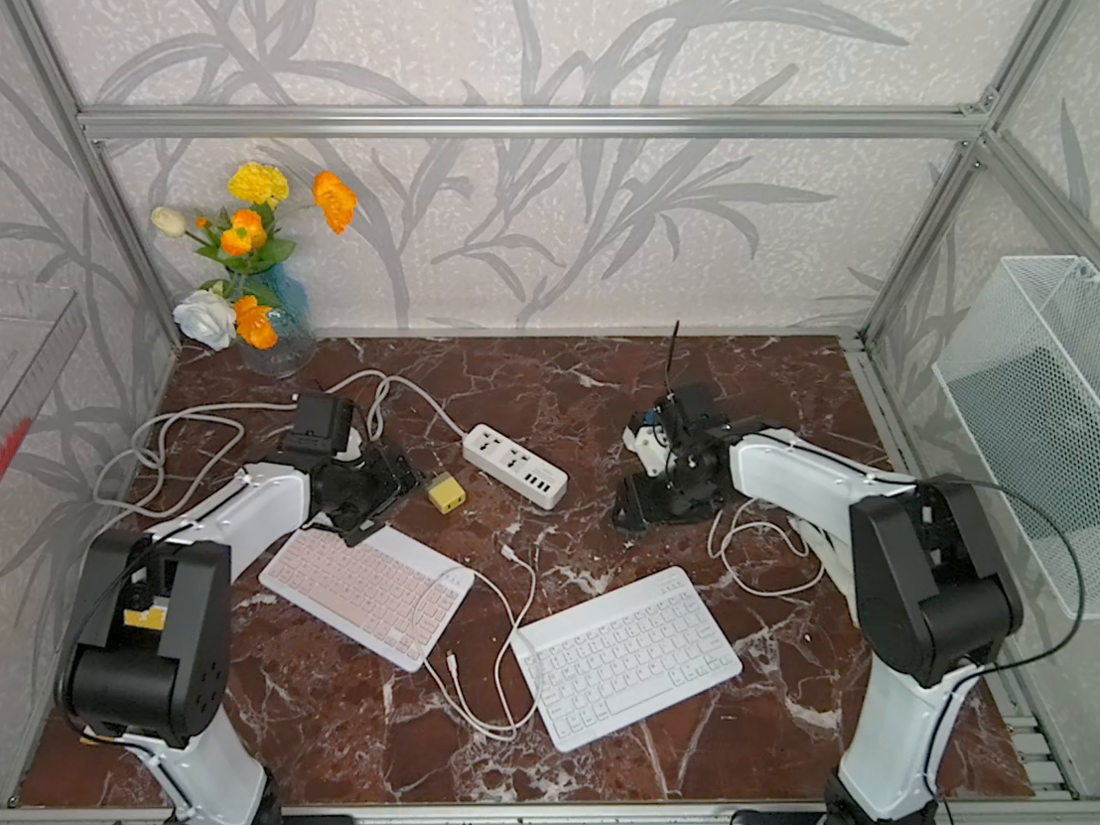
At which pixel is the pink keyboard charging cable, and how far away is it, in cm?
(504, 737), 82.1 cm
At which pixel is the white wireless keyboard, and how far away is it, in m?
(613, 660), 0.878 m
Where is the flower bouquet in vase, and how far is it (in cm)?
(258, 310), 90.1 cm
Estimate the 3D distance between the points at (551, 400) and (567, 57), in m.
0.49
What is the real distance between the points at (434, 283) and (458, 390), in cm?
18.6
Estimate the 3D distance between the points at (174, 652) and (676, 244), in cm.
93.3
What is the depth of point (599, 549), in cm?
97.5
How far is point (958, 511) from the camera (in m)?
0.53
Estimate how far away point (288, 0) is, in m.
0.87
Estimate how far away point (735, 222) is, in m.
1.11
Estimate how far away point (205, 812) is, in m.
0.60
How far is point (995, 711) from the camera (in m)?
0.85
